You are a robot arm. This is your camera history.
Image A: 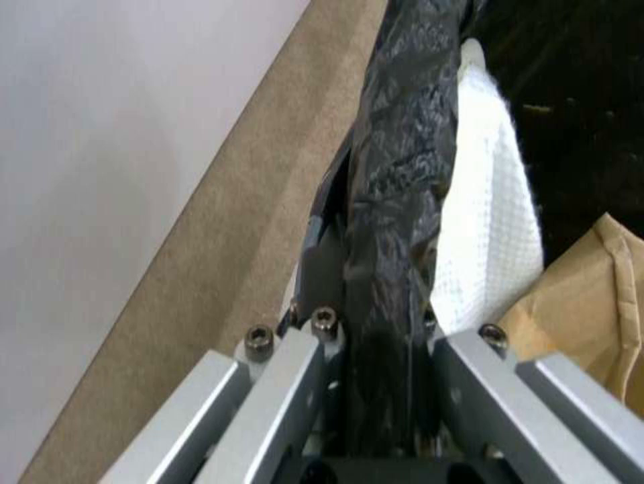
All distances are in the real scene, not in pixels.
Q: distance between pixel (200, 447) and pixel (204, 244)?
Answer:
Approximately 51.5 cm.
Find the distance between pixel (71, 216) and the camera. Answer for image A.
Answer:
Approximately 35.0 cm.
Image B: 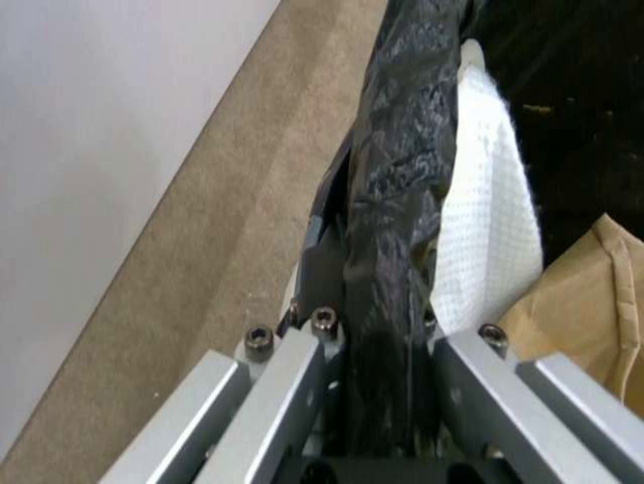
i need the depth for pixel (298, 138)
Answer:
Approximately 66.5 cm.
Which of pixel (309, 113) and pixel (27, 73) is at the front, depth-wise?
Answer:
Pixel (27, 73).
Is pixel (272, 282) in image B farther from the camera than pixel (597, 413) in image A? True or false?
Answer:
True.
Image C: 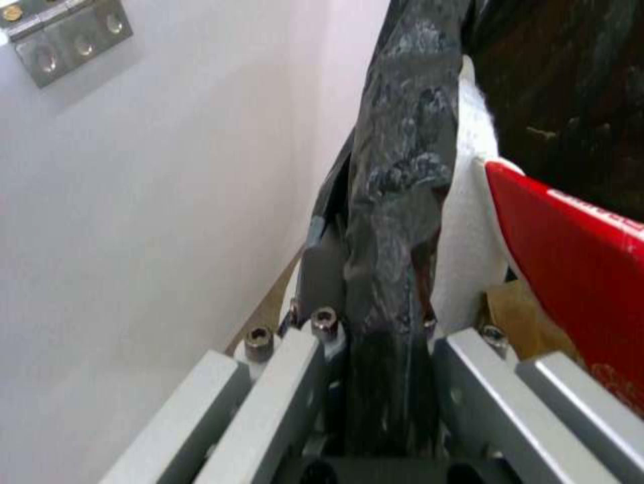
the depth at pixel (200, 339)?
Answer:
Approximately 43.5 cm.
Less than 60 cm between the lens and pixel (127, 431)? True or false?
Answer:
True.
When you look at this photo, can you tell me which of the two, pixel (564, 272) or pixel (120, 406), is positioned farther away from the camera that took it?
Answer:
Pixel (120, 406).
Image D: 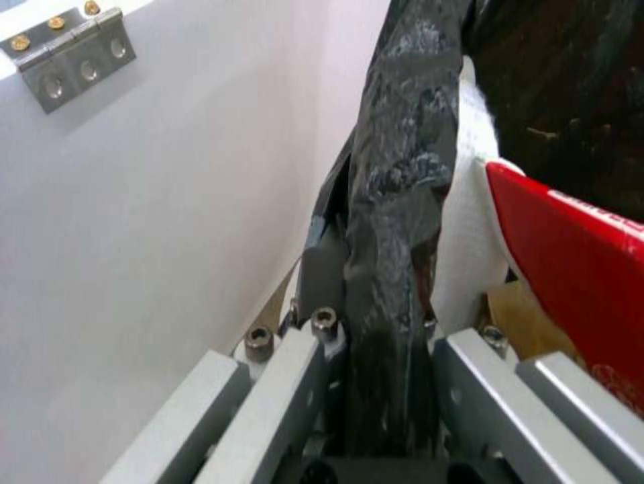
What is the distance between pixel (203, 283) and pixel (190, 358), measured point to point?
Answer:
Approximately 7.0 cm.
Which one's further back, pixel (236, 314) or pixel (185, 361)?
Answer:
Pixel (236, 314).
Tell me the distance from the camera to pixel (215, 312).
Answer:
Approximately 41.3 cm.
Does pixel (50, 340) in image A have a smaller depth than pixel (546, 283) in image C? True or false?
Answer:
False.
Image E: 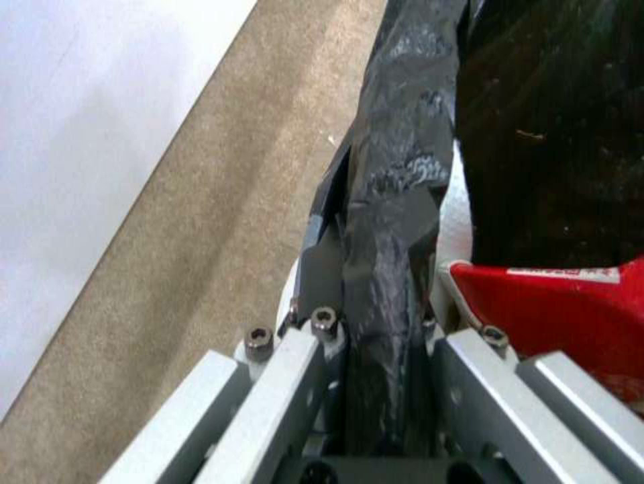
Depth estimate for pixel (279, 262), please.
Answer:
Approximately 50.0 cm.
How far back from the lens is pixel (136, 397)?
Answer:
Approximately 41.6 cm.
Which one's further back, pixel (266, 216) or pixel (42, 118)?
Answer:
Pixel (266, 216).
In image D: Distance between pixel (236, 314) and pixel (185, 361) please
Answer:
Approximately 8.5 cm.
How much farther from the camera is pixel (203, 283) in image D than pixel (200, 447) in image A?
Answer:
32.5 cm.
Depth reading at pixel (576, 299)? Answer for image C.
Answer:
Approximately 10.9 cm.
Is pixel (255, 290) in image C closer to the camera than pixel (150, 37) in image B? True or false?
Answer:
False.
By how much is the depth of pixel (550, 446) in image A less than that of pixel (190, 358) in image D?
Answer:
33.3 cm.
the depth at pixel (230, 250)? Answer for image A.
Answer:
Approximately 56.3 cm.
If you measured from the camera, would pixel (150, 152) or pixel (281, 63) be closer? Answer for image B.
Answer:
Pixel (150, 152).
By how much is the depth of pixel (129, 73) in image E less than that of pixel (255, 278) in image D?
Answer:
10.5 cm.
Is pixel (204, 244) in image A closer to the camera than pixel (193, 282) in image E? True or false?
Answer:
False.
